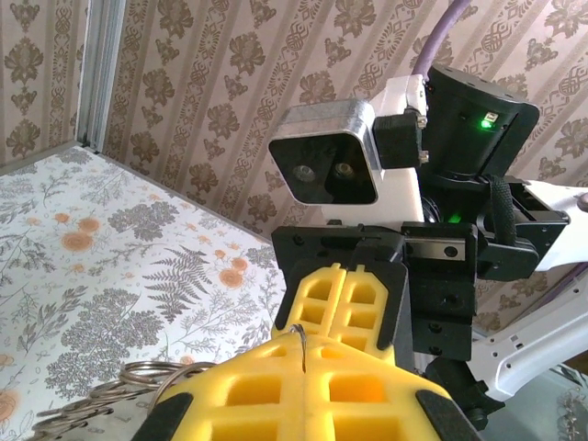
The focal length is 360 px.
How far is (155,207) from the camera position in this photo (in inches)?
26.17

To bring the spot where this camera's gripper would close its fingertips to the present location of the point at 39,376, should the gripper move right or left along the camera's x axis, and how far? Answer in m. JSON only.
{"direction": "left", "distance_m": 0.277}

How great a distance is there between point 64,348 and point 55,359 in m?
0.015

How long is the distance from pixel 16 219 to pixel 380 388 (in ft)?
2.020

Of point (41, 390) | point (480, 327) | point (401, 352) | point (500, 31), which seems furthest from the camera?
point (480, 327)

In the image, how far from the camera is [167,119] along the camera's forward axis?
0.725 m

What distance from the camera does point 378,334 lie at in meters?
0.130

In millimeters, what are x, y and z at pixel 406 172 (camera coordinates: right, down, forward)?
(47, -21, 153)

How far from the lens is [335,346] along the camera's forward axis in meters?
0.082

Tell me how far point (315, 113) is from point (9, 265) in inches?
19.78

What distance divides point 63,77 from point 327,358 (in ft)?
2.505

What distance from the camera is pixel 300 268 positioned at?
0.548 ft

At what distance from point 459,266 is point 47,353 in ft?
1.456

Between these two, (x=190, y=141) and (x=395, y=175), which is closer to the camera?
(x=395, y=175)

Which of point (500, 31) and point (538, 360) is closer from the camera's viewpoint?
point (538, 360)

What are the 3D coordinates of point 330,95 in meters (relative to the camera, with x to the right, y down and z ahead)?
(0.059, -0.224, 0.636)

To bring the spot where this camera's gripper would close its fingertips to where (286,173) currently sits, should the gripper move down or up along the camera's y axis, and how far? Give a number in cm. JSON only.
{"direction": "up", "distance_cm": 5.5}

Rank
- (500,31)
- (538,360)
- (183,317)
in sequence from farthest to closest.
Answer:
(500,31) > (183,317) > (538,360)

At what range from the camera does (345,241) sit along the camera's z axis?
173 millimetres

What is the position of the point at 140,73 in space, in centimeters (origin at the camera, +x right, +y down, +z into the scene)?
(-30.5, -28.7, 68.8)

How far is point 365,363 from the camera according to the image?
74 mm

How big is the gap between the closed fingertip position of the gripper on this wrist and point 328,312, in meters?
0.051

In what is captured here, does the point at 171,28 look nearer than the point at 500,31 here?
No

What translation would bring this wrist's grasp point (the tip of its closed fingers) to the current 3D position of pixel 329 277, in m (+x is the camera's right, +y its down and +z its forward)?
(0.012, -0.010, 0.062)

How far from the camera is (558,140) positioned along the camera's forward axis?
597mm

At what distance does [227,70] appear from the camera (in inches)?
25.64

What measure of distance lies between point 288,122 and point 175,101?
0.634 metres
